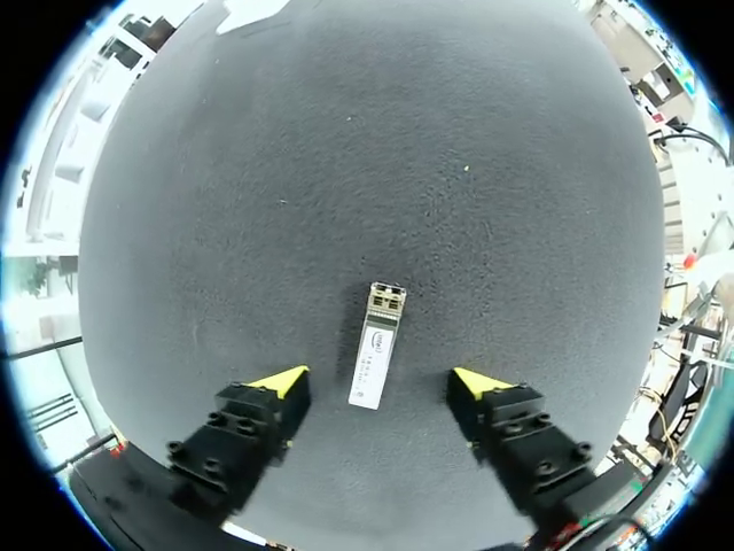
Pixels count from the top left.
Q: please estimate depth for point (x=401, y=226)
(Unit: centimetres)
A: 9.8 cm
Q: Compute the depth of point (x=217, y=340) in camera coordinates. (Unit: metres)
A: 0.106 m
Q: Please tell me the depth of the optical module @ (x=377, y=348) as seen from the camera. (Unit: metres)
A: 0.094 m
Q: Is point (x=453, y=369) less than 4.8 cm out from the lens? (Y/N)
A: N
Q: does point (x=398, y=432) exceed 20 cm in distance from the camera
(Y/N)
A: N
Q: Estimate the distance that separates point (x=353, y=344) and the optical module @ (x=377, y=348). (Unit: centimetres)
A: 1.3 cm
